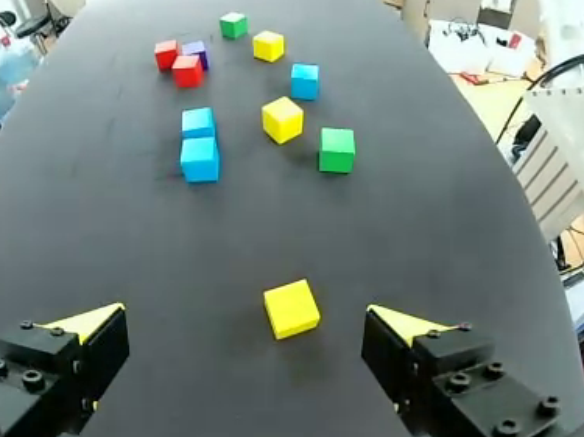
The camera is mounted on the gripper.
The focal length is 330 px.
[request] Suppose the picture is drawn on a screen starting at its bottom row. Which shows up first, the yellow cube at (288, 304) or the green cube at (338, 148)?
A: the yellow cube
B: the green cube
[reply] A
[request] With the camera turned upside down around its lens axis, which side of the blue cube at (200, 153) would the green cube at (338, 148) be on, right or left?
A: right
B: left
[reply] B
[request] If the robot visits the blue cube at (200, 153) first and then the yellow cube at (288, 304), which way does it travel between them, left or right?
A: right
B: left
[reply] A
